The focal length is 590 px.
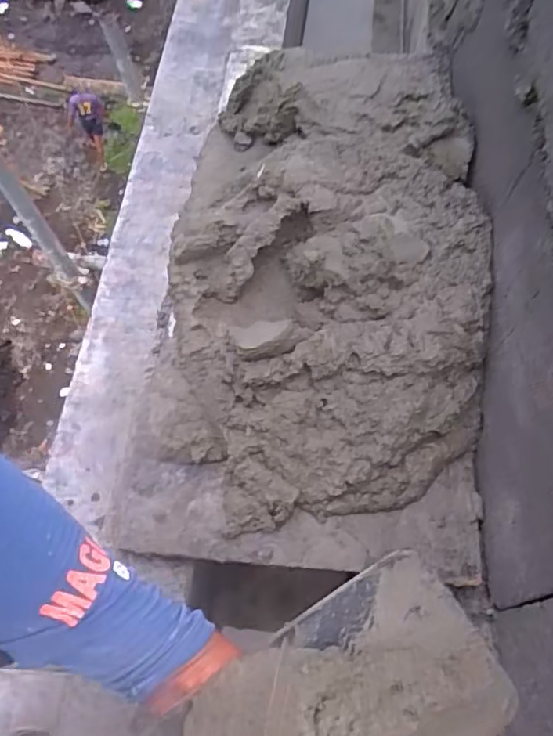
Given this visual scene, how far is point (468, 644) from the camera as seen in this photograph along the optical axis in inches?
16.09

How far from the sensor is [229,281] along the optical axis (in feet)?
2.204

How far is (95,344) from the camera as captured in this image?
5.058ft

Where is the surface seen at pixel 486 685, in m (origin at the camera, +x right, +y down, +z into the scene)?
(0.144, 0.217, 0.402)

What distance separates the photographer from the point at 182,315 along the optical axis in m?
0.652

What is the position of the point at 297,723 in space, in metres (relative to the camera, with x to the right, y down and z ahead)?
(0.012, 0.206, 0.343)

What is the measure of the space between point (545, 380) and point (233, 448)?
0.290 m

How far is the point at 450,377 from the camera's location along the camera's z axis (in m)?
0.575

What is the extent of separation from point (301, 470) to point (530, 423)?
0.685ft

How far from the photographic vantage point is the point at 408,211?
2.131ft

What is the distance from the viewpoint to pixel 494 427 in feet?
1.886

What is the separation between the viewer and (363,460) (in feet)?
1.822

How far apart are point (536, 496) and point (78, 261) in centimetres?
150.9

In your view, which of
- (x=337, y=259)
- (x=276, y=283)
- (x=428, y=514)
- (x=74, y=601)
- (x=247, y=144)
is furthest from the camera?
(x=247, y=144)

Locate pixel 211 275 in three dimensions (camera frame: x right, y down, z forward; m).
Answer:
(-0.074, -0.106, 0.682)

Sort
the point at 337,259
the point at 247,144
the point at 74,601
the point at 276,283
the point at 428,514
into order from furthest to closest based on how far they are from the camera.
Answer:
1. the point at 247,144
2. the point at 276,283
3. the point at 337,259
4. the point at 428,514
5. the point at 74,601

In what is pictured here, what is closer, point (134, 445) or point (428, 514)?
point (428, 514)

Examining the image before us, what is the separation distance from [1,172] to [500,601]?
4.490 feet

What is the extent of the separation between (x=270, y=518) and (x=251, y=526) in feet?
0.063

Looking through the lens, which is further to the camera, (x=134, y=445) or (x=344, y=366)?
(x=134, y=445)

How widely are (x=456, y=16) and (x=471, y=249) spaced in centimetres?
46.2

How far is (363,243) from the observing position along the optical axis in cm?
61.7

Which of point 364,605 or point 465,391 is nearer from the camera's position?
point 364,605
